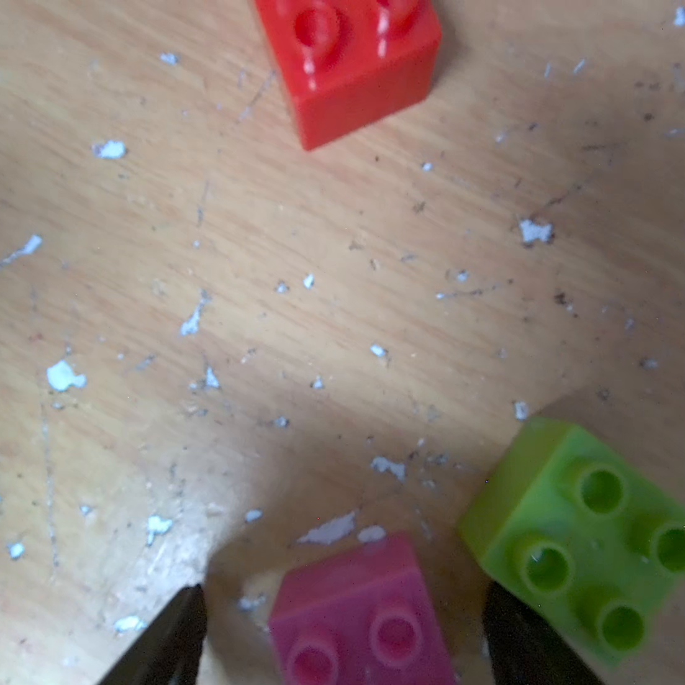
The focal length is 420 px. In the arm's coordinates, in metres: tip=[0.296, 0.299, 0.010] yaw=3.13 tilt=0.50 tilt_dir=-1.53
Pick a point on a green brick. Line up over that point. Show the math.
Green brick: at (581, 535)
Going straight down, the gripper lands at: (333, 607)
Gap right in the picture ≈ 0.048 m
Gap up in the picture ≈ 0.022 m
Picture right, in the arm's axes = (cos(yaw), sin(yaw)) = (cos(3.13), sin(3.13)) = (-1.000, 0.012)
Picture up, in the arm's axes = (-sin(yaw), cos(yaw)) = (-0.012, -1.000)
Move = gap right · picture right + gap up · picture up = 0.048 · (-1.000, 0.012) + 0.022 · (-0.012, -1.000) = (-0.048, -0.021) m
Goal = tip + move = (0.296, 0.299) + (-0.048, -0.021) = (0.248, 0.278) m
Length of the move = √((-0.048)² + (-0.021)²) = 0.052 m
Lined up before moving (within 0.02 m)? 0.052 ≥ 0.02, so no
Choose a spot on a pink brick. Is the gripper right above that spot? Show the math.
Pink brick: at (366, 646)
Going straight down, the gripper lands at: (333, 607)
Gap right in the picture ≈ 0.007 m
Gap up in the picture ≈ 0.001 m
Picture right, in the arm's axes = (cos(yaw), sin(yaw)) = (cos(3.13), sin(3.13)) = (-1.000, 0.012)
Picture up, in the arm's axes = (-sin(yaw), cos(yaw)) = (-0.012, -1.000)
Move = gap right · picture right + gap up · picture up = 0.007 · (-1.000, 0.012) + 0.001 · (-0.012, -1.000) = (-0.007, -0.001) m
Goal = tip + move = (0.296, 0.299) + (-0.007, -0.001) = (0.289, 0.298) m
Length of the move = √((-0.007)² + (-0.001)²) = 0.007 m
Lined up (within 0.02 m)? 0.007 < 0.02, so yes
